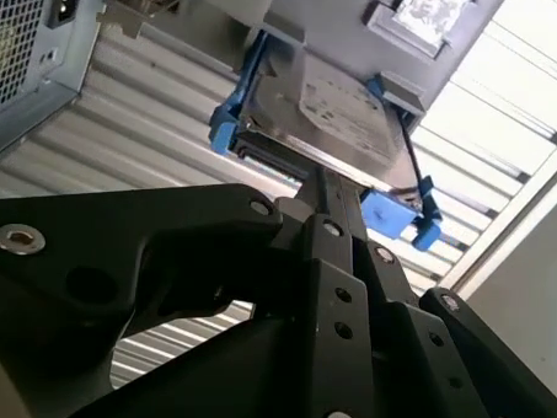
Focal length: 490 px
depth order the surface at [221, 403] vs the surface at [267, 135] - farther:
The surface at [267, 135]
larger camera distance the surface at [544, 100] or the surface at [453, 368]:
The surface at [544, 100]
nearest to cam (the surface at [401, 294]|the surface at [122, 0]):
The surface at [401, 294]
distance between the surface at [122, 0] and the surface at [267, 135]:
91 mm
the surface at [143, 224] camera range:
89 mm
